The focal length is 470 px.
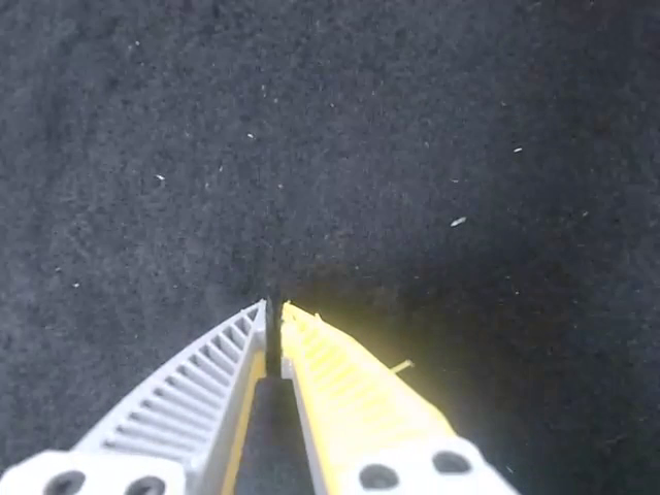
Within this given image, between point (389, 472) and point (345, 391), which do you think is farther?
point (345, 391)

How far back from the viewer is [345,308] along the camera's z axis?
14.0cm

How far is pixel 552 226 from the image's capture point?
0.456ft

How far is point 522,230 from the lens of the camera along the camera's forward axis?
0.139 m

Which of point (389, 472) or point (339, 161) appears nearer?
point (389, 472)

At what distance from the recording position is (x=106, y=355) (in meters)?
0.142

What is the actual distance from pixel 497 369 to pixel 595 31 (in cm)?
10.7

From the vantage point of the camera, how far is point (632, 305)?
13.6 cm

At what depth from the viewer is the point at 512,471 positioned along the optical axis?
0.133m

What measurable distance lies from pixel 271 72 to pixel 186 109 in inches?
1.15

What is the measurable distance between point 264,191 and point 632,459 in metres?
0.131

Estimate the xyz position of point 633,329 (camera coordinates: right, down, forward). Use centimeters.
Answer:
(9.1, 2.6, 13.5)

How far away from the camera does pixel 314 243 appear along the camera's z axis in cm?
14.2

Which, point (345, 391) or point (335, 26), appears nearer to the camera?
point (345, 391)

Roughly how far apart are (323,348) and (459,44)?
10.1 cm

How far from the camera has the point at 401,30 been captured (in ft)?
0.481

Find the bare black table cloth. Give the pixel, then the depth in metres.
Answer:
(413, 123), 0.144 metres

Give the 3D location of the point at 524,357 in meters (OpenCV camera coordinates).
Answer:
(0.060, 0.034, 0.136)
